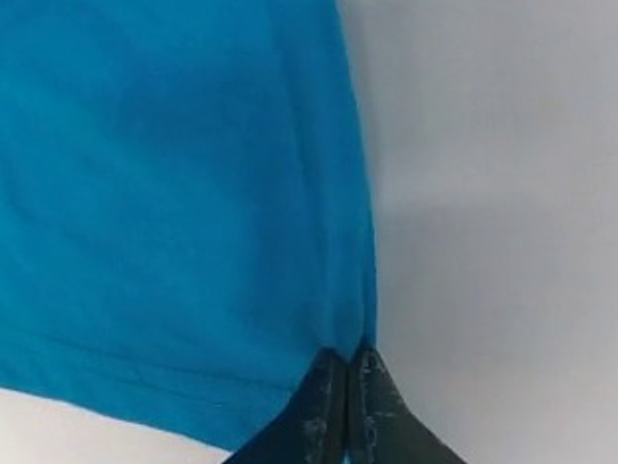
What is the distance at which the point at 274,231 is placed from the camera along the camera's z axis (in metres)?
0.145

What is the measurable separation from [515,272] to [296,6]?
0.057 metres

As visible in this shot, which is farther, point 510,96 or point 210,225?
point 210,225

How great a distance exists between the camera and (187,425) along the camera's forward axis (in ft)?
0.612

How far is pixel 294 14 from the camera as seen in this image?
0.122 metres

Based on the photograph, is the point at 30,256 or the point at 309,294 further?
the point at 30,256

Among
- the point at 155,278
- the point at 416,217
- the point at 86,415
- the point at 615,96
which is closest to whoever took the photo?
the point at 615,96

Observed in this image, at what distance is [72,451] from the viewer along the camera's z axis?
21.4 cm

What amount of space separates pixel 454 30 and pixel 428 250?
0.039 meters

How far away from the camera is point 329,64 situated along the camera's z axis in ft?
0.405

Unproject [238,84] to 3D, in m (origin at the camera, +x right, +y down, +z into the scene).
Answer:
(-0.012, -0.024, 0.132)

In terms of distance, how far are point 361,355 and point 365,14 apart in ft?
0.192

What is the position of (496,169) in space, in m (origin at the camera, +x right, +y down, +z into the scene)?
(0.030, -0.010, 0.124)

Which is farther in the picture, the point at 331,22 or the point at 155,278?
the point at 155,278

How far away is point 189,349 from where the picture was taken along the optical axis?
0.173 m

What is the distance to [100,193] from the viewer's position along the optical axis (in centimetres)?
15.7

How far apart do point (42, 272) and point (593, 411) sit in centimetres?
12.1

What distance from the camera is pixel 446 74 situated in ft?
0.393

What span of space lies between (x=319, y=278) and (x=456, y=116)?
0.137 ft

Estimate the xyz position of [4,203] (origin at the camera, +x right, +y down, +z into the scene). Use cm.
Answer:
(-6.5, -0.6, 17.0)

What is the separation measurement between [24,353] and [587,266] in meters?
0.140

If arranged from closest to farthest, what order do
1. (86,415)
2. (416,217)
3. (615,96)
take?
(615,96) → (416,217) → (86,415)

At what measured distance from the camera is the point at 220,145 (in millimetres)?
139
